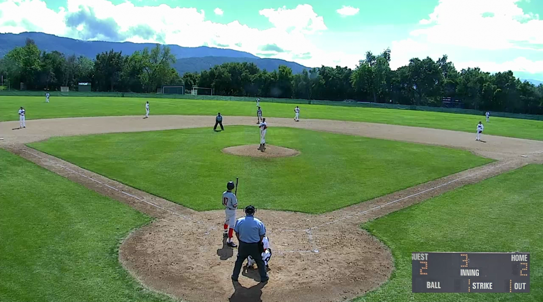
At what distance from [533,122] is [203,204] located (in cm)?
6940

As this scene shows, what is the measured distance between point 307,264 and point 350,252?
143 cm

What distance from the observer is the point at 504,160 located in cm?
2600

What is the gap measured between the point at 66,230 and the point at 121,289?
4.22 meters

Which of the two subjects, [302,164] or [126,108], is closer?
[302,164]

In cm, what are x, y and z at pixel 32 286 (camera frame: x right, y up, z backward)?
(-481, -272, -856)

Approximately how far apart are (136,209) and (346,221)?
6841 mm

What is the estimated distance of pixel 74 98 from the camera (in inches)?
3029

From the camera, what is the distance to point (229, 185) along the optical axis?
11.1 meters

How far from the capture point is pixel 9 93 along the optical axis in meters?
79.6

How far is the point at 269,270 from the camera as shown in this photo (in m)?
9.76

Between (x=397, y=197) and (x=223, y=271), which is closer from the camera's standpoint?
(x=223, y=271)

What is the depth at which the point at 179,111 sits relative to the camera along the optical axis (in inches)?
2238

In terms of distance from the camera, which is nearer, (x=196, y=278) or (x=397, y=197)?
(x=196, y=278)

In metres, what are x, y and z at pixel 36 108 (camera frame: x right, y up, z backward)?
(-29.97, 5.47, -54.28)

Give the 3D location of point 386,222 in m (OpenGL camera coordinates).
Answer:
(3.62, -2.25, -13.35)

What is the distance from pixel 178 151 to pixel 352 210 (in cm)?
1351

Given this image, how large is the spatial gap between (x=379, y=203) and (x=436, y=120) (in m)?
49.1

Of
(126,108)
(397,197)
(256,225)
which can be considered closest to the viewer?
(256,225)

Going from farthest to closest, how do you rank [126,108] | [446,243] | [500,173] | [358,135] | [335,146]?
[126,108]
[358,135]
[335,146]
[500,173]
[446,243]

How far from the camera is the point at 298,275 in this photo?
9.50 metres

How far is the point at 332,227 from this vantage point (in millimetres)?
12805

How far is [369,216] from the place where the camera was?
13.9 m
